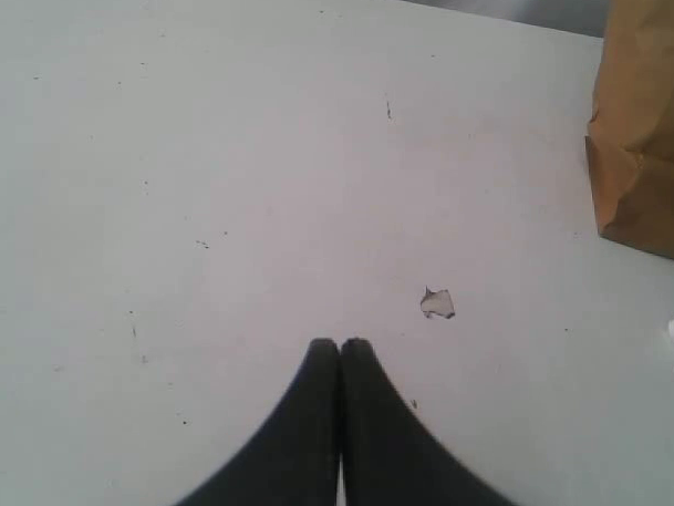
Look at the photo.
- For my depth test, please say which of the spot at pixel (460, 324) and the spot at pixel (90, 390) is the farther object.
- the spot at pixel (460, 324)
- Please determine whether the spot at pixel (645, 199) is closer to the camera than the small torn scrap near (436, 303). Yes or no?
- no
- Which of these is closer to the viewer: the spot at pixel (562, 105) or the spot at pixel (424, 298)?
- the spot at pixel (424, 298)
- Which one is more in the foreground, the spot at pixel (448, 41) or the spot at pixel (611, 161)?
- the spot at pixel (611, 161)
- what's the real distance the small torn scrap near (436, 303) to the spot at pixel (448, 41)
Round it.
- 38 cm
